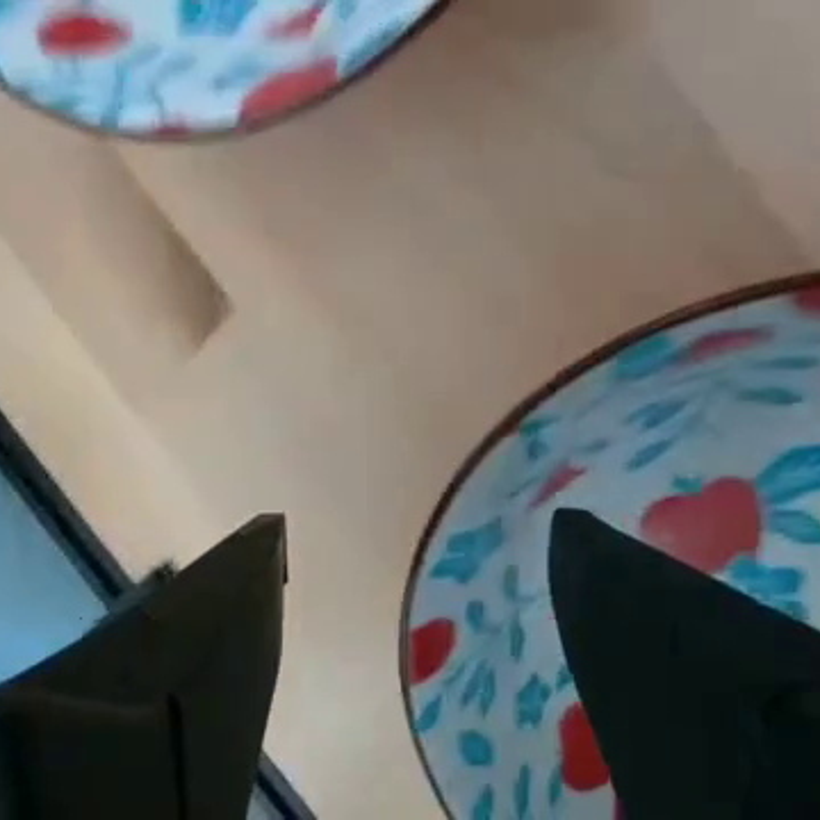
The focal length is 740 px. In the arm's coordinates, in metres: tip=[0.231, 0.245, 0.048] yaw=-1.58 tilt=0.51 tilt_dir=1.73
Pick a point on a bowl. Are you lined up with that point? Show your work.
Bowl: pixel (809, 433)
Where the gripper would land: (505, 426)
Error right in the picture ≈ 0.050 m
Error up in the picture ≈ 0.008 m
Picture right, in the arm's axes = (cos(yaw), sin(yaw)) = (cos(-1.58), sin(-1.58)) = (-0.009, -1.000)
Picture up, in the arm's axes = (-sin(yaw), cos(yaw)) = (1.000, -0.009)
Move = error right · picture right + error up · picture up = 0.050 · (-0.009, -1.000) + 0.008 · (1.000, -0.009) = (0.008, -0.050) m
Target = tip + move = (0.231, 0.245) + (0.008, -0.050) = (0.239, 0.195) m
Length of the move = √(0.008² + (-0.050)²) = 0.051 m
Lined up (within 0.02 m)? 0.051 ≥ 0.02, so no
